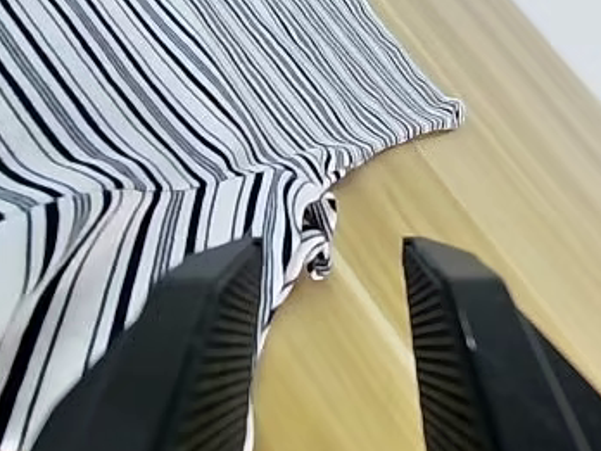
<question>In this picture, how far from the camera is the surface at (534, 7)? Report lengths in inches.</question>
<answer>25 inches.</answer>
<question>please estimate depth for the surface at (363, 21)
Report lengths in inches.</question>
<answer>15 inches.</answer>
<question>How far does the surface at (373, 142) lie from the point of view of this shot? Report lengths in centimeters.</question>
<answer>31 centimeters.</answer>
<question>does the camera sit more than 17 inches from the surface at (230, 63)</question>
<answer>No.</answer>
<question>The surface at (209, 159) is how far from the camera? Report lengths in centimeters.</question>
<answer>22 centimeters.</answer>
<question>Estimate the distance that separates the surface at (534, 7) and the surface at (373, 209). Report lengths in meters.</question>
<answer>0.51 meters.</answer>
